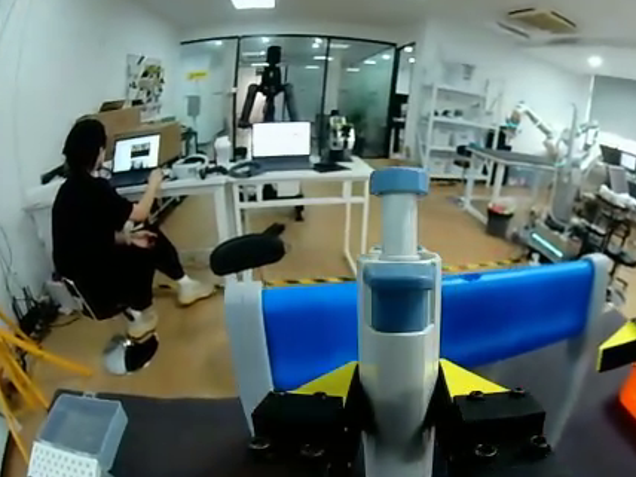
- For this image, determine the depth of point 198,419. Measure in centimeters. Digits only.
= 35.8
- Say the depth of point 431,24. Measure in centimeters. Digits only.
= 358.1
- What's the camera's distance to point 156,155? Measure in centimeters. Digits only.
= 170.5
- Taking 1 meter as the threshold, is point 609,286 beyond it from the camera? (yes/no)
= Yes
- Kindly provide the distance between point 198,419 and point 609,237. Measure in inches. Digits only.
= 116.2
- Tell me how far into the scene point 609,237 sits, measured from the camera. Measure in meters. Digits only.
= 1.792
